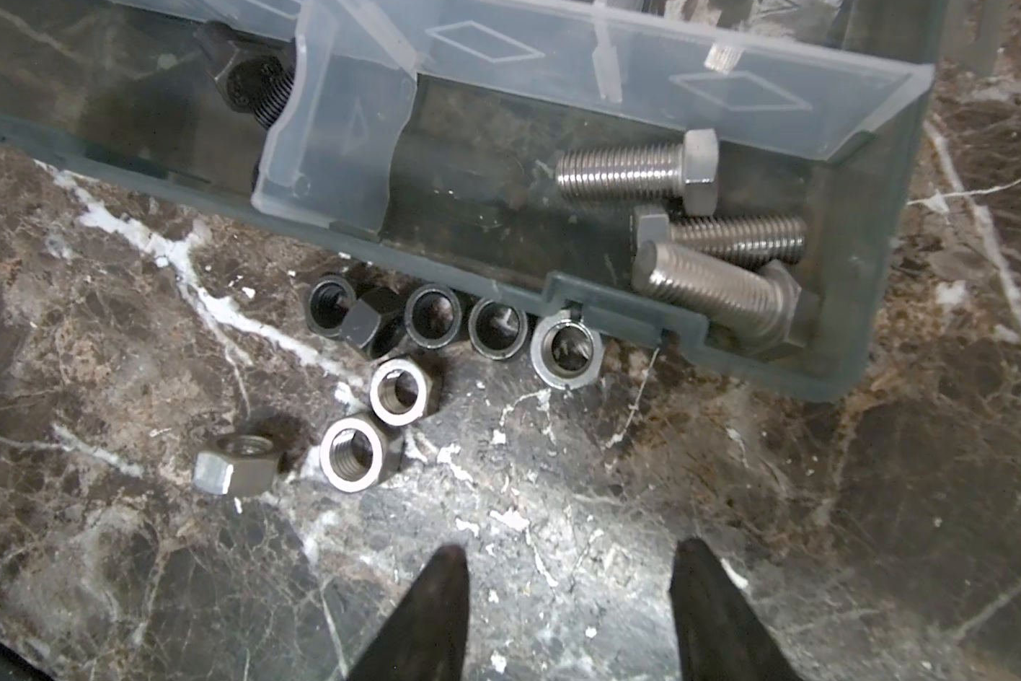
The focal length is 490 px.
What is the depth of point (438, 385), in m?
0.168
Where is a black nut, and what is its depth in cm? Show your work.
Position in the image: (373, 324)
Opposite edges: (352, 305), (401, 340)
Span in the image = sqrt((401 - 352)**2 + (340 - 305)**2) = 60 px
Actual span ~ 2.0 cm
Depth = focal length * actual span / span in the image = 490 * 2.0 / 60 = 16.3 cm
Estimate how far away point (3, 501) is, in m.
0.200
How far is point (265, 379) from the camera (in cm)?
18.4
